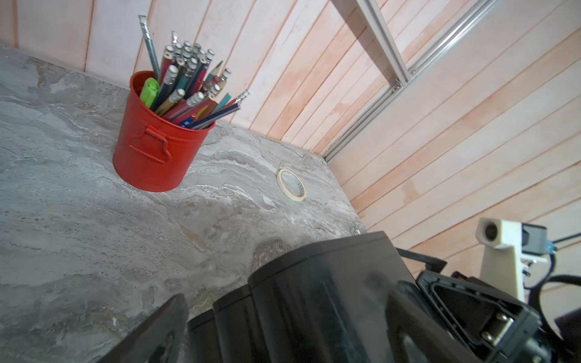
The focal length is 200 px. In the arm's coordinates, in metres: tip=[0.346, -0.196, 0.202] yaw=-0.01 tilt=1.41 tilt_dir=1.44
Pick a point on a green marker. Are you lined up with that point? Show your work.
Green marker: pixel (149, 89)
Where the gripper would land if it went straight down: below the picture
Offset right in the picture ≈ -0.132 m
Offset up in the picture ≈ 0.162 m
Picture right, in the arm's axes = (cos(yaw), sin(yaw)) = (cos(-0.01), sin(-0.01)) = (1.000, -0.010)
Picture up, in the arm's axes = (-sin(yaw), cos(yaw)) = (0.010, 1.000)
Move = offset right × picture right + offset up × picture up = -0.132 × (1.000, -0.010) + 0.162 × (0.010, 1.000) = (-0.130, 0.163) m
Target = tip + move = (0.346, -0.196) + (-0.130, 0.163) = (0.216, -0.033) m
Length of the move = √((-0.130)² + 0.163²) = 0.208 m
Lined up (within 0.02 m)? 0.208 ≥ 0.02, so no
